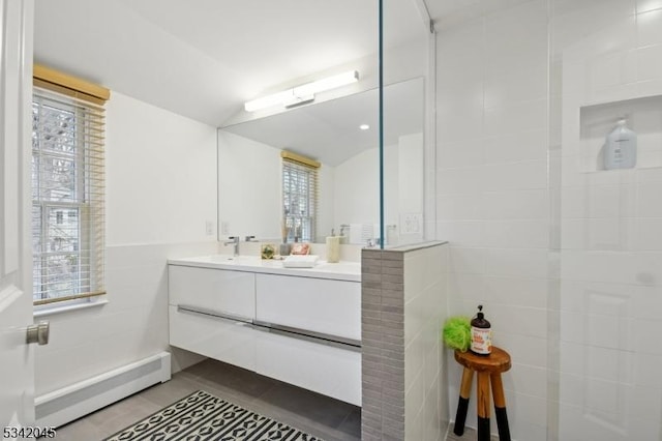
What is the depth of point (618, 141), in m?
1.298
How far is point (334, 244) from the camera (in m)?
2.031
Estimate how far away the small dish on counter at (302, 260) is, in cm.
178.6
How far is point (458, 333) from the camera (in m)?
1.471
